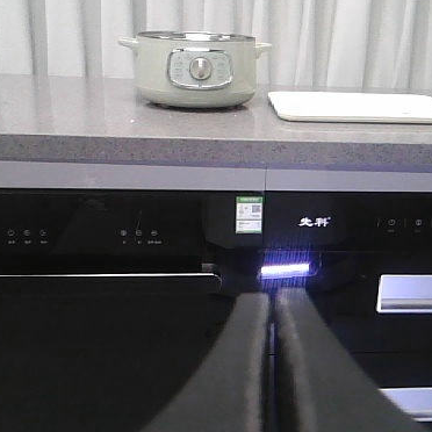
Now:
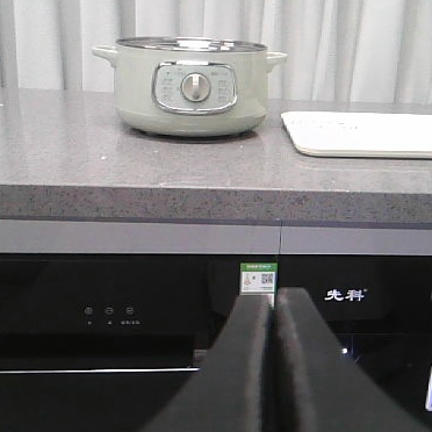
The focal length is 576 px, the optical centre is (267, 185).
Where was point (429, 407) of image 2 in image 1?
[379, 309]
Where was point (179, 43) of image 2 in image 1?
[186, 35]
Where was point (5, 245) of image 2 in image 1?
[63, 182]
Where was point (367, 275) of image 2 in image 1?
[330, 207]
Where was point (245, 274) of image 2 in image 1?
[239, 205]
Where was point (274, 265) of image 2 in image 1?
[261, 198]
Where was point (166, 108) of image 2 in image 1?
[178, 85]
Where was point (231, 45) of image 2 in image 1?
[227, 37]
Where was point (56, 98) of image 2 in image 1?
[80, 83]
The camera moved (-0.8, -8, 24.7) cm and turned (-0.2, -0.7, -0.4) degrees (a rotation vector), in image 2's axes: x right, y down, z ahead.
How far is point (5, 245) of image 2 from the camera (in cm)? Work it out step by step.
In image 1: (63, 182)
Lens distortion: small
With the camera's turn undone = (63, 182) rotated by (0.2, 0.7, 0.4) degrees = (71, 179)
Shift in x = 71 - 5 = 66 px
Pixels from centre = 71 - 267 = -196 px
Depth = (focal length * move right - pixels from centre * move ahead) / shift = (576 * (-0.8) - (-196) * 24.7) / 66 = (-460.8 - (-4841.2)) / 66 = 4380.4 / 66 = 66.4 cm
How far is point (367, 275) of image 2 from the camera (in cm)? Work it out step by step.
In image 1: (330, 207)
Lens distortion: small
With the camera's turn undone = (330, 207) rotated by (0.2, 0.7, 0.4) degrees = (337, 205)
Shift in y = 205 - 275 = -70 px
Pixels from centre = 205 - 185 = 20 px
Depth = (focal length * move down - pixels from centre * move ahead) / shift = (576 * (-8) - 20 * 24.7) / (-70) = (-4608 - 494) / (-70) = -5102 / (-70) = 72.9 cm
